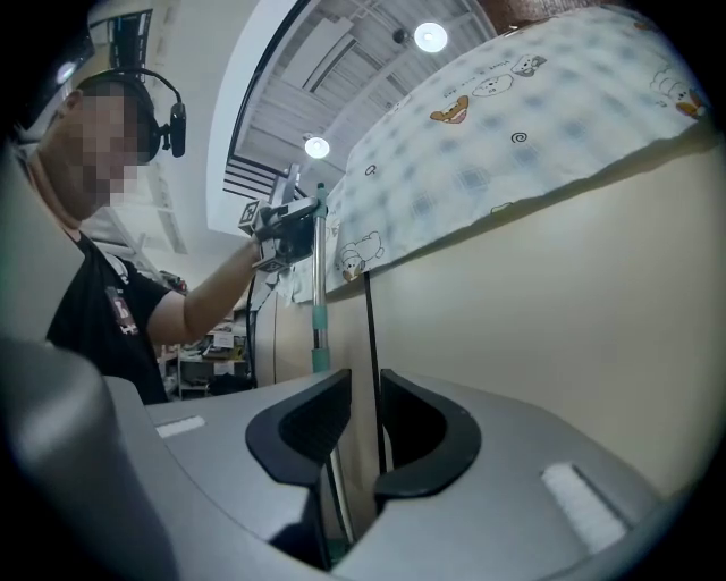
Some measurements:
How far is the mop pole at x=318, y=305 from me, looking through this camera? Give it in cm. Somewhere near 25.8 cm.
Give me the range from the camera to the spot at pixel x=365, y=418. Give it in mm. The spot at pixel x=365, y=418 sits about 290 mm away.
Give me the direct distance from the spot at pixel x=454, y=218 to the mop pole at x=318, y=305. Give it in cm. Just about 22.7 cm.
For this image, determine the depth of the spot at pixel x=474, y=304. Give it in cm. That's 17.6 cm.
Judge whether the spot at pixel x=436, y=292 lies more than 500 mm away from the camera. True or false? False
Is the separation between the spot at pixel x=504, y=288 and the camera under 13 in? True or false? True
